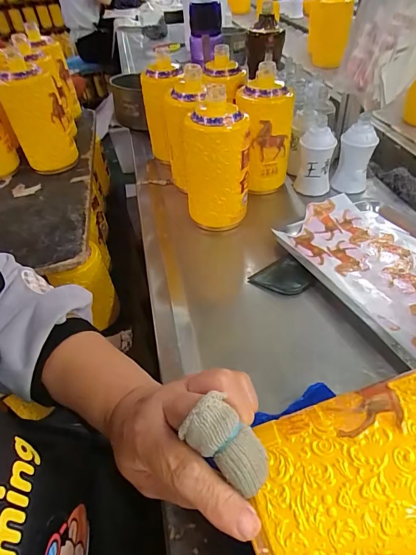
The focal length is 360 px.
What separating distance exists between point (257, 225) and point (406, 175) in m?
0.250

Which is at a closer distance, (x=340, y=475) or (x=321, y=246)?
(x=340, y=475)

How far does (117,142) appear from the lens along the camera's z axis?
1.865 metres

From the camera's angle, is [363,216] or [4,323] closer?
[4,323]

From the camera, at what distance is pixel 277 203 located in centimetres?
60.3

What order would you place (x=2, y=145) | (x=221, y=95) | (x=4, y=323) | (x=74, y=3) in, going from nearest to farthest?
(x=4, y=323) < (x=221, y=95) < (x=2, y=145) < (x=74, y=3)

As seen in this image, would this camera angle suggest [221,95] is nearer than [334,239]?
Yes

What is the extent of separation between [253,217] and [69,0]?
227.3 cm

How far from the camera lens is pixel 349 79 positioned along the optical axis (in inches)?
19.83

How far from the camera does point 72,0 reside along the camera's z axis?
81.15 inches

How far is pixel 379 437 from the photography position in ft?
0.624

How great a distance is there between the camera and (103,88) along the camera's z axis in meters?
2.347

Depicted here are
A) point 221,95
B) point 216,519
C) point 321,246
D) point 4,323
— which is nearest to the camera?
point 216,519

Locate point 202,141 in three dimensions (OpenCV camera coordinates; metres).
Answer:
(-0.007, -0.170, 0.448)

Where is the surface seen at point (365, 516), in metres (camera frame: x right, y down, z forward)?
(0.077, 0.117, 0.176)

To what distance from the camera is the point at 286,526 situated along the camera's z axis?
180 mm

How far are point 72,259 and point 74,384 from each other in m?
0.234

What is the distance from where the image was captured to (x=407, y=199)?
23.12 inches

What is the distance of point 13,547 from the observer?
0.197 m

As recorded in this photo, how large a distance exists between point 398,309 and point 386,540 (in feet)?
0.969

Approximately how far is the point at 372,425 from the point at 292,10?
55.52 inches

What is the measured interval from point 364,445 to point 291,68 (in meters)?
0.792

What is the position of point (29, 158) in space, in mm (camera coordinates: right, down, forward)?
(-323, -216, 651)
